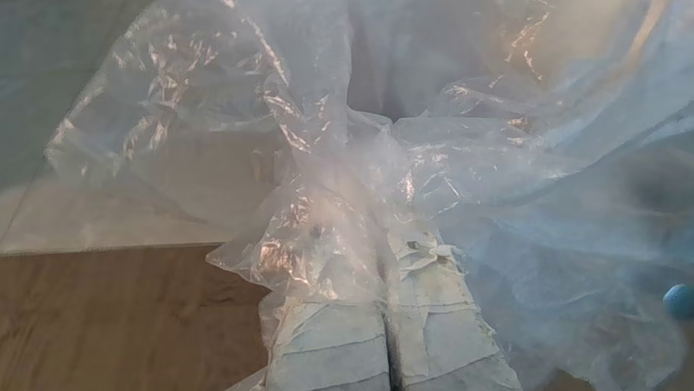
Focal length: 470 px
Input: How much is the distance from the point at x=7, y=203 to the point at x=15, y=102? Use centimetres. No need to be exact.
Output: 39
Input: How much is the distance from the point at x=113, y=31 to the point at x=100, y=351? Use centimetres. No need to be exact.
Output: 106
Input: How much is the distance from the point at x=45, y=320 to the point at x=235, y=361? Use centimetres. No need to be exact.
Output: 37
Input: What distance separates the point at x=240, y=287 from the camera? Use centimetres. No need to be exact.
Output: 86
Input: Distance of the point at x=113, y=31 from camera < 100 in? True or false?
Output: true
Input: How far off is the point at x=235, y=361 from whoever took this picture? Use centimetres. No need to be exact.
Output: 77
